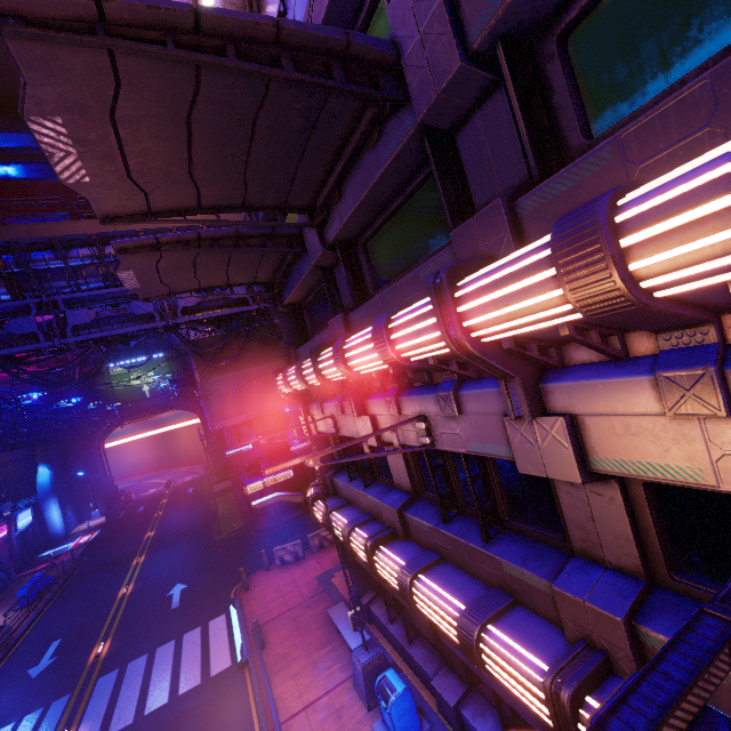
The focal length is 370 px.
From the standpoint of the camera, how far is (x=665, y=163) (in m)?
2.74

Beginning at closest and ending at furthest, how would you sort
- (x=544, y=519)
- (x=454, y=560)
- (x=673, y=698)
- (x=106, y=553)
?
(x=673, y=698) → (x=544, y=519) → (x=454, y=560) → (x=106, y=553)

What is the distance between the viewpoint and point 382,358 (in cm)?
552

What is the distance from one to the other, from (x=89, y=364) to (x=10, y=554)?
79.2ft

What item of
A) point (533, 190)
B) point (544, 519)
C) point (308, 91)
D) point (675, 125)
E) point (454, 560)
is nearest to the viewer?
point (675, 125)

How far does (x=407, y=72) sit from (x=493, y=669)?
8.04 meters

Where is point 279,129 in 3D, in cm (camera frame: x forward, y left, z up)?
(556, 131, 359)

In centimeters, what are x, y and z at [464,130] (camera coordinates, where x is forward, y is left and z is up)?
(478, -129, 307)

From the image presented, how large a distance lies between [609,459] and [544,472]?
0.77 meters

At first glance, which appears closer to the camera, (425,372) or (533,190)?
(533,190)

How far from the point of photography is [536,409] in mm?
4152

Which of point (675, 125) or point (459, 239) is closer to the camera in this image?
point (675, 125)

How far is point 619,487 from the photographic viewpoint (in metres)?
4.13

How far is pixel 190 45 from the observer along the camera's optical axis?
13.0ft

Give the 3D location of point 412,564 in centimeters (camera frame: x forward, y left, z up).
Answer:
(719, -93, -392)

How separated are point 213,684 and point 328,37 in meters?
17.5

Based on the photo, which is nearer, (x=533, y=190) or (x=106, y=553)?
(x=533, y=190)

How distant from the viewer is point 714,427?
2879mm

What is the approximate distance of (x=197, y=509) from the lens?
36.3 meters

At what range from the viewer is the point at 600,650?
4203mm

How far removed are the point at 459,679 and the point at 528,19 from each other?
12.2 m

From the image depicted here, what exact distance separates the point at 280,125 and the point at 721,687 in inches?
323

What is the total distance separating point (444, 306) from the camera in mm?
4008
